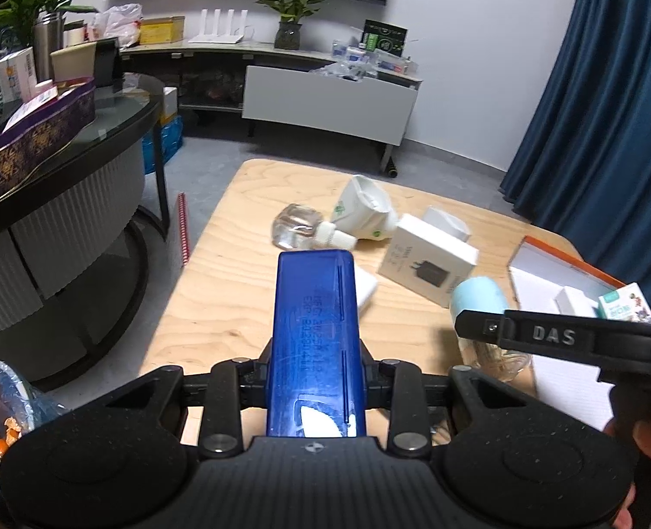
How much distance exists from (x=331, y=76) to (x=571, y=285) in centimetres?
96.1

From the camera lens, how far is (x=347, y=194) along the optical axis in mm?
300

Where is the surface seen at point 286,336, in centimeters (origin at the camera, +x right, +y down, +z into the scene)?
(-1.3, 2.4, 10.6)

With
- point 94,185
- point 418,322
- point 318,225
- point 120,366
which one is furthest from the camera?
point 120,366

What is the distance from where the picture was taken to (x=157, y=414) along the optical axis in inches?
2.57

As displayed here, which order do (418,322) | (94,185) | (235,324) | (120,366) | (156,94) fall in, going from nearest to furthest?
(235,324)
(418,322)
(94,185)
(156,94)
(120,366)

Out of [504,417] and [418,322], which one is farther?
[418,322]

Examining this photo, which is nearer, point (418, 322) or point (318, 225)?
point (418, 322)

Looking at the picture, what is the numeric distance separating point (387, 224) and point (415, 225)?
0.046 meters

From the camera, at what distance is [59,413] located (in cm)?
28.5

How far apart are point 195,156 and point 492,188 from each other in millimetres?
1480

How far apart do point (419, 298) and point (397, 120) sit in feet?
3.182

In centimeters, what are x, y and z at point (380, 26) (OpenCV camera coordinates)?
(24.2, -103.0, 111.2)

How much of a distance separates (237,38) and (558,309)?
1466 millimetres

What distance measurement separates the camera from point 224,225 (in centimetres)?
31.1

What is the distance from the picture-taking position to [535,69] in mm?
1178

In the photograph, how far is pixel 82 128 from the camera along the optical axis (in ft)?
0.988

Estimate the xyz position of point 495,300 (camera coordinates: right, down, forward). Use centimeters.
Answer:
(11.2, 2.3, 19.1)

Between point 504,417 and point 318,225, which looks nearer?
point 504,417

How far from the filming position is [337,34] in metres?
1.223

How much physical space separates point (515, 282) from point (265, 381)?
338mm

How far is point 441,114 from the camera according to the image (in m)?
1.469

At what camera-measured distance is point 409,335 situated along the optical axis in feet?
0.833
